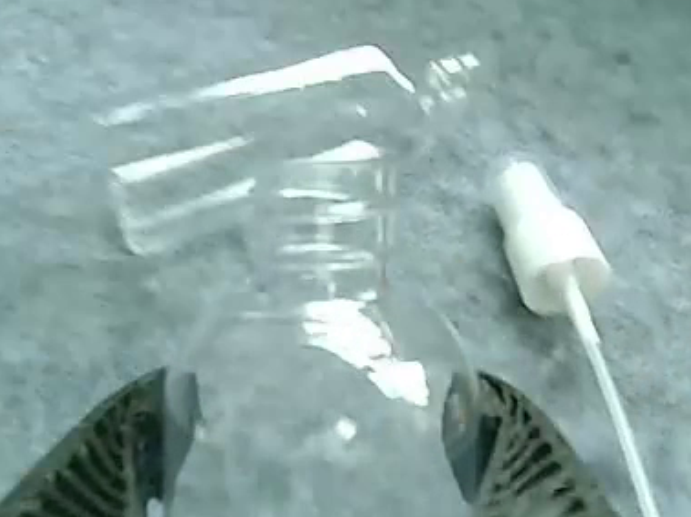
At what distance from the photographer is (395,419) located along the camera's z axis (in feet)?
0.350

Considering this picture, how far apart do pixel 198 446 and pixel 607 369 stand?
0.134 metres

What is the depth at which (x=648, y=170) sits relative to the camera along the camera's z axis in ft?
0.815

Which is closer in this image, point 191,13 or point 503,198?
point 503,198

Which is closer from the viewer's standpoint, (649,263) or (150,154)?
(649,263)

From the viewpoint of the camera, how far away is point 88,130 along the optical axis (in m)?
0.259

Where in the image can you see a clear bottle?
[317,316]

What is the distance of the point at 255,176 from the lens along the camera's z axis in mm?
248

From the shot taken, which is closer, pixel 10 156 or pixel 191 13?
pixel 10 156

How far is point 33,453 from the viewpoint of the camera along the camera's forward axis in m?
0.197

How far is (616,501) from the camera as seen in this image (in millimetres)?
191

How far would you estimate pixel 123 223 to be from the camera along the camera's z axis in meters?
0.237

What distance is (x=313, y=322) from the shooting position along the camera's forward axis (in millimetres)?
106

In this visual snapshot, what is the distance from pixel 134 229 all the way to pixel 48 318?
3.5cm

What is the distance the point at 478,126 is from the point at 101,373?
0.135m

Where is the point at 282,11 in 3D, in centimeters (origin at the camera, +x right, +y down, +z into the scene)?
(-2.3, -8.8, 29.2)

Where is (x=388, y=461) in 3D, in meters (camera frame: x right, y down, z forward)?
(0.005, 0.026, 0.106)

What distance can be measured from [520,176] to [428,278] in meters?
0.038
